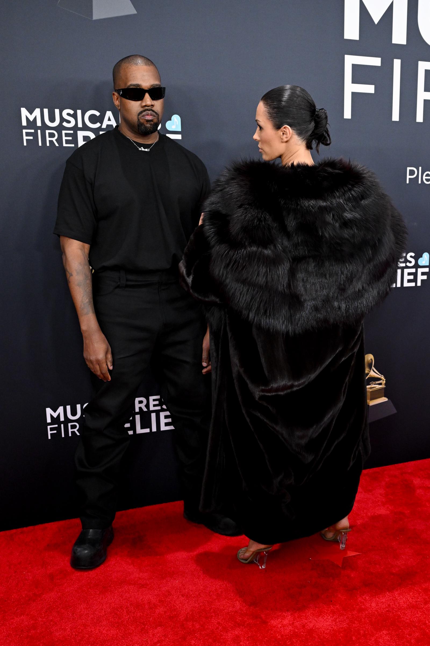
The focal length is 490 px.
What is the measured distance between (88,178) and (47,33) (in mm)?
660

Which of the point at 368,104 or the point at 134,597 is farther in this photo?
the point at 368,104

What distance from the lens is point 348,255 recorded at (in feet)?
4.99

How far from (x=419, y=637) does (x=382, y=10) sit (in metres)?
2.71

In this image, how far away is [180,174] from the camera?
2.00 metres

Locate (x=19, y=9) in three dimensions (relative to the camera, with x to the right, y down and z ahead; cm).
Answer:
(-77, -124, 192)

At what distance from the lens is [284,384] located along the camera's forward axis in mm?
1677

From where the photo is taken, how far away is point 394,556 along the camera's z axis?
2020mm

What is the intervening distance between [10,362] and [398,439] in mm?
2184

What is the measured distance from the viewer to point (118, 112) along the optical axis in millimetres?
2125

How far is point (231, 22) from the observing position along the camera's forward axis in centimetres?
219

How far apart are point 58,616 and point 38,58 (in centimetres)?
213

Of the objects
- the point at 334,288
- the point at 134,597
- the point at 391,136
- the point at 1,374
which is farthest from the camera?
the point at 391,136

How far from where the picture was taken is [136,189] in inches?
75.4

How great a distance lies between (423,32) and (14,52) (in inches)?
78.5

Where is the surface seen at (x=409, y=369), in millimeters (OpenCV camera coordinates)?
(1134, 271, 2836)

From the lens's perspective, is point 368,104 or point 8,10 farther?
point 368,104

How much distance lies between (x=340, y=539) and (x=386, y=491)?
0.59m

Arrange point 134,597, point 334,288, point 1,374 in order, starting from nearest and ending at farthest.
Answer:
1. point 334,288
2. point 134,597
3. point 1,374

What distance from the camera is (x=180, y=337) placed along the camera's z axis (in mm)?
2094

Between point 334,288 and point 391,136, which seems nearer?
point 334,288

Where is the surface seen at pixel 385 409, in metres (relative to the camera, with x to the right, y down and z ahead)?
(0.97, 0.49, 2.76)

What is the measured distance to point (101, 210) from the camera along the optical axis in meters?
1.88
